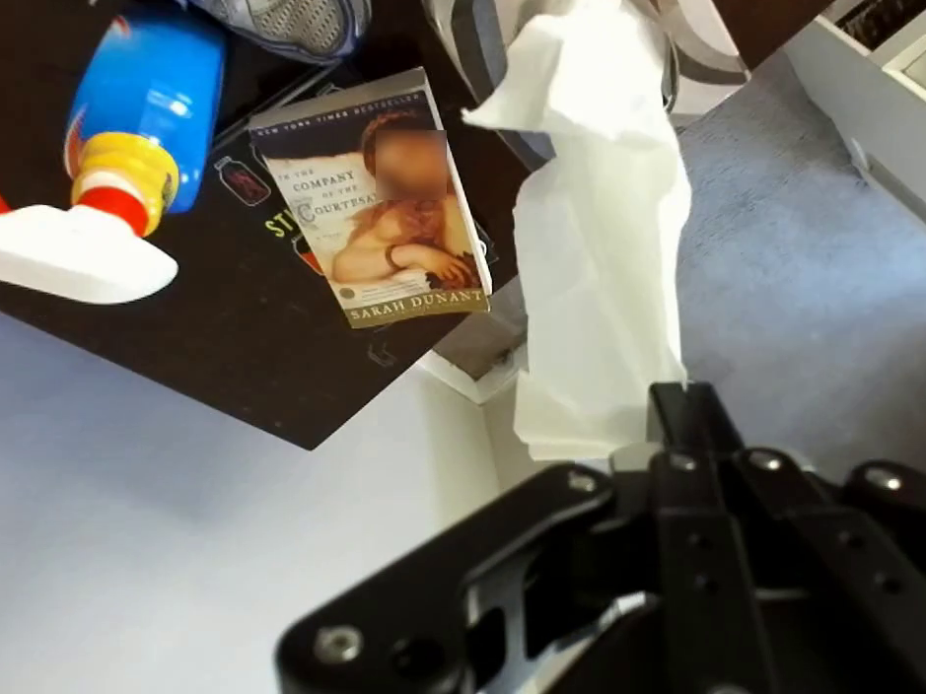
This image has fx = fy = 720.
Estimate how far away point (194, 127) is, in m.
0.440
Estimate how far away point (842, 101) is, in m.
1.319
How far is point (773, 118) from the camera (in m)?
1.590
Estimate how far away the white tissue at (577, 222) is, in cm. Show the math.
Real span ≈ 4.9 cm
Opposite edges: (513, 233), (691, 205)
Span in the image = √((691 - 513)² + (233 - 205)²) = 180 px
Depth = focal length × real span / span in the image = 720 × 4.9 / 180 = 19.6 cm
